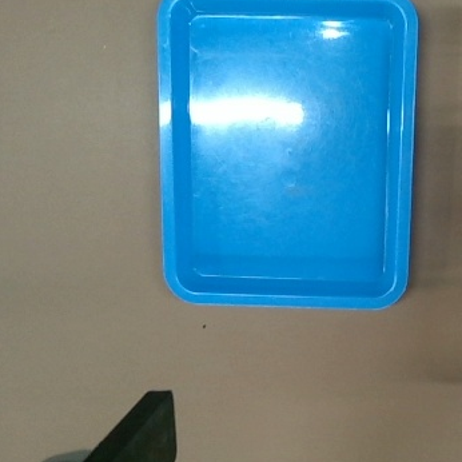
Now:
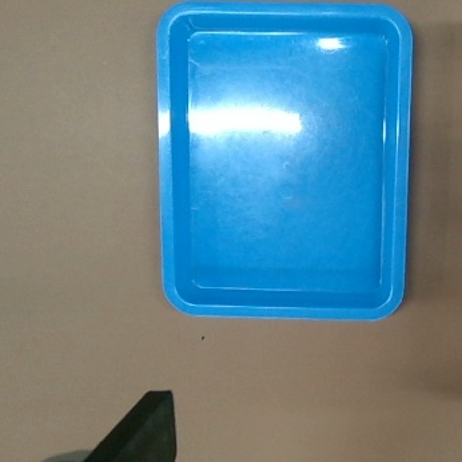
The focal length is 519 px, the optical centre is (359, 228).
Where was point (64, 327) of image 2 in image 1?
[65, 315]
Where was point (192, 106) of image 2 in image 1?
[194, 91]
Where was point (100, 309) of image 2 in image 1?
[101, 297]
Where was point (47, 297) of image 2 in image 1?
[47, 284]
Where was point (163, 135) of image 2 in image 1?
[164, 120]
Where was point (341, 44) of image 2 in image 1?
[345, 29]
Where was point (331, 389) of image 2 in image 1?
[334, 378]
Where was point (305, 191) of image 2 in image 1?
[307, 178]
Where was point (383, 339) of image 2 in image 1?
[387, 329]
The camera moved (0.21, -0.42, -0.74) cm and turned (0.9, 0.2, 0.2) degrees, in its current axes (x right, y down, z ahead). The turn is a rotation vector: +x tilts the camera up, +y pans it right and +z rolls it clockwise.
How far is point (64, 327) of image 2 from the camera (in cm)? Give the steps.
Same point in image 1: (65, 315)
Lens distortion: small
With the camera's turn undone = (65, 315) rotated by (-0.9, -0.2, -0.2) degrees = (62, 325)
Disparity in x = 62 - 64 = -2 px, too small to triangulate
Depth by eye ≈ 60.2 cm
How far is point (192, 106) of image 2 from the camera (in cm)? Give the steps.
Same point in image 1: (194, 91)
Lens distortion: small
With the camera's turn undone = (194, 91) rotated by (-0.9, -0.2, -0.2) degrees = (192, 100)
Disparity in y = 100 - 106 = -6 px, too small to triangulate
Depth by eye ≈ 56.4 cm
